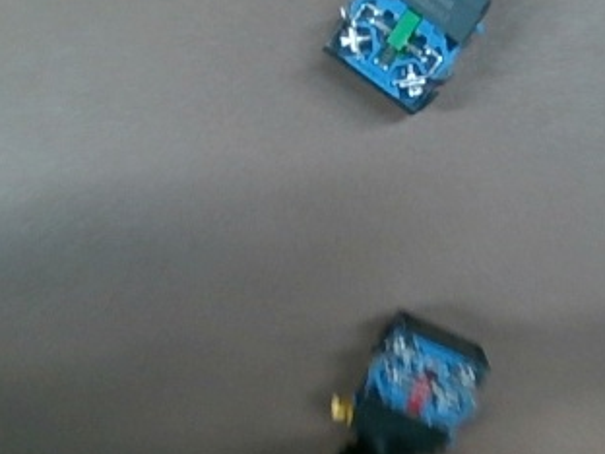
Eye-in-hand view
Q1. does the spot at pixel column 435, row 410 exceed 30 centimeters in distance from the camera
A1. no

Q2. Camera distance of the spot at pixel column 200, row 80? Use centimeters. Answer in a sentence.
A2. The spot at pixel column 200, row 80 is at a depth of 25.8 centimeters.

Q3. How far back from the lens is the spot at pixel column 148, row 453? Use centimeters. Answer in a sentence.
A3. Seen from the camera, the spot at pixel column 148, row 453 lies at a depth of 27.9 centimeters.

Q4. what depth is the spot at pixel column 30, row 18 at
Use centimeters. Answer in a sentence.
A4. The distance between the lens and the spot at pixel column 30, row 18 is 26.5 centimeters.

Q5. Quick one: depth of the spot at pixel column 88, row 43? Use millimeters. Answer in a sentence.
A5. Seen from the camera, the spot at pixel column 88, row 43 lies at a depth of 263 millimeters.

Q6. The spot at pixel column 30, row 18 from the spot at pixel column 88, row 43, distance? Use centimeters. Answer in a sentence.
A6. The straight-line distance between the spot at pixel column 30, row 18 and the spot at pixel column 88, row 43 is 2.0 centimeters.

